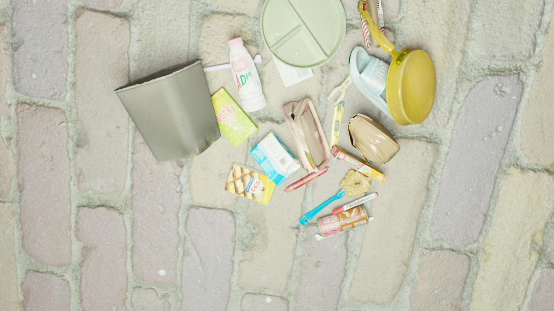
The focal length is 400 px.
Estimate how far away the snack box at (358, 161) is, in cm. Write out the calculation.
Edge pixels: (330, 148), (384, 180)
Real size ≈ 17.6 cm
Size in the image = sqrt((384 - 330)^2 + (180 - 148)^2) = 63 px
Distance = focal length * real size / size in the image = 400 * 17.6 / 63 = 111.7 cm
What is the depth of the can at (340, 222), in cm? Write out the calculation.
Edge pixels: (314, 236), (372, 216)
Real size ≈ 18.1 cm
Size in the image = sqrt((372 - 314)^2 + (236 - 216)^2) = 61 px
Distance = focal length * real size / size in the image = 400 * 18.1 / 61 = 118.7 cm
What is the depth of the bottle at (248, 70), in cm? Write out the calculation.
Edge pixels: (235, 37), (255, 111)
Real size ≈ 20.7 cm
Size in the image = sqrt((255 - 235)^2 + (111 - 37)^2) = 77 px
Distance = focal length * real size / size in the image = 400 * 20.7 / 77 = 107.5 cm
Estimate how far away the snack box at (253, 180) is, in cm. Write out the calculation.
Edge pixels: (228, 175), (273, 191)
Real size ≈ 14.1 cm
Size in the image = sqrt((273 - 228)^2 + (191 - 175)^2) = 48 px
Distance = focal length * real size / size in the image = 400 * 14.1 / 48 = 117.5 cm
